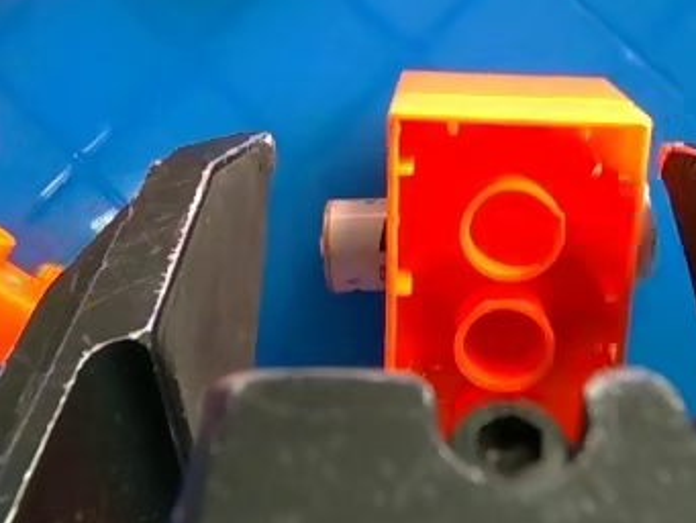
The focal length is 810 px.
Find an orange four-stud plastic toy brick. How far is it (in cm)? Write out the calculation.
Pixel: (515, 172)
Endpoints: (388, 252), (637, 260)
Span in pixels = sqrt((637 - 388)**2 + (260 - 252)**2) = 249 px
True span ~ 3.0 cm
Distance = focal length * true span / span in pixels = 810 * 3.0 / 249 = 9.8 cm
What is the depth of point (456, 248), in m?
0.098
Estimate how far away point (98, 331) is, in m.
0.062
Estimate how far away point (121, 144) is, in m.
0.125
